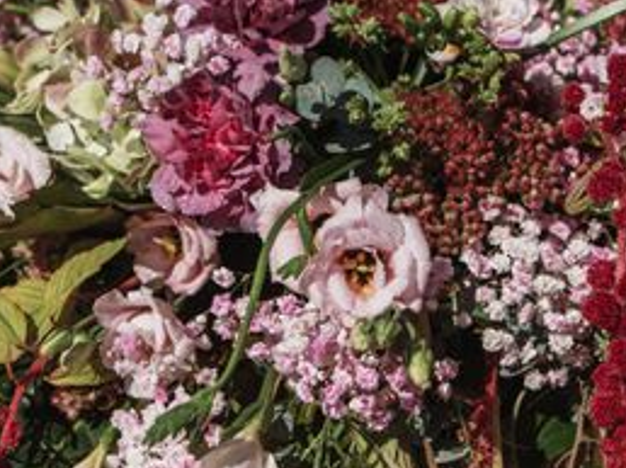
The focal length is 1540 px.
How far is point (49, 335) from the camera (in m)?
0.69
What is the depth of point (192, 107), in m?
0.69
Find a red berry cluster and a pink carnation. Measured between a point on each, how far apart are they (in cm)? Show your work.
Red berry cluster: at (474, 163), depth ≈ 68.0 cm
Pink carnation: at (214, 151), depth ≈ 67.5 cm
Difference across the image ≈ 11.4 cm
Depth difference = 68.0 − 67.5 = 0.5 cm
Distance = √(difference across the image² + depth difference²) = √(11.4² + 0.5²) = 11.4 cm
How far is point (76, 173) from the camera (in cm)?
72.4
